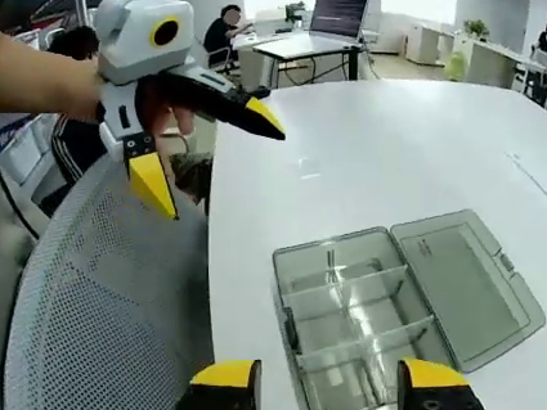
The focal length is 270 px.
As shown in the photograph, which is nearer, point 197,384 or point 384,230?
point 197,384

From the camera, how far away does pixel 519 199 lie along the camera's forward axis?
1.009ft

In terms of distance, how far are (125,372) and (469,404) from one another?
0.817 feet

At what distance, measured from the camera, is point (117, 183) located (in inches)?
10.61

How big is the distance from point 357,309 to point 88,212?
0.287 meters

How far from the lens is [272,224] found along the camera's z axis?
34.9cm

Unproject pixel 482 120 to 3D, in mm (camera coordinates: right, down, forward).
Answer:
(520, -245, 526)

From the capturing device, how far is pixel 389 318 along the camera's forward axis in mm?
226

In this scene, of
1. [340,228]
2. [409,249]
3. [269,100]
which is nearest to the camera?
[409,249]

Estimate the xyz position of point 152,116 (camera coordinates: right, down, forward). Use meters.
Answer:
(-0.116, -0.085, 0.229)

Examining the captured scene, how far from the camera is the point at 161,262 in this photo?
0.953 feet

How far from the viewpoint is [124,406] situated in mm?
156

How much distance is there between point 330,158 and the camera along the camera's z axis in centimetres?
44.1

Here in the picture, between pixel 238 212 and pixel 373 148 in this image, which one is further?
pixel 373 148

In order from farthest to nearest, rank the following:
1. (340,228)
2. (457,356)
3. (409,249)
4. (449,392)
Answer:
(340,228) → (409,249) → (457,356) → (449,392)

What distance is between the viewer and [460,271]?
8.97 inches

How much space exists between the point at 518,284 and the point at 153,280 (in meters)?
0.388

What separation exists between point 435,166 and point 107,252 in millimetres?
476

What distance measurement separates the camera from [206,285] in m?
0.329

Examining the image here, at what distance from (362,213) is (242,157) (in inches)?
9.74

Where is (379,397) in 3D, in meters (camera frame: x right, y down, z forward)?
(0.084, 0.161, 0.172)

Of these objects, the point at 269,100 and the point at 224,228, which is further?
the point at 269,100

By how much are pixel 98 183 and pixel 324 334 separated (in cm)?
27.9
